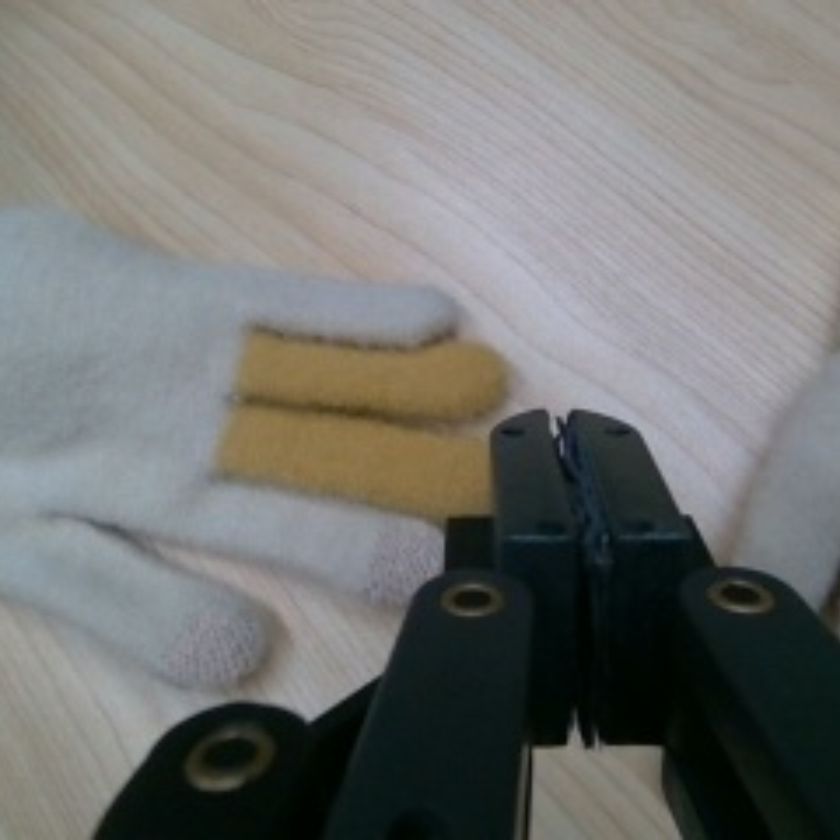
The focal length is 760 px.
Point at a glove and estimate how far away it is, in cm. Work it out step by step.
Location: (26, 411)
Edge pixels: (77, 623), (153, 253)
Size in pixels = √((153 − 77)² + (623 − 253)²) = 378 px
Real size ≈ 9.3 cm
Depth = focal length × real size ÷ size in pixels = 760 × 9.3 ÷ 378 = 18.7 cm
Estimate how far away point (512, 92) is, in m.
0.225
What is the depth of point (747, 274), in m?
0.198
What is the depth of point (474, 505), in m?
0.172
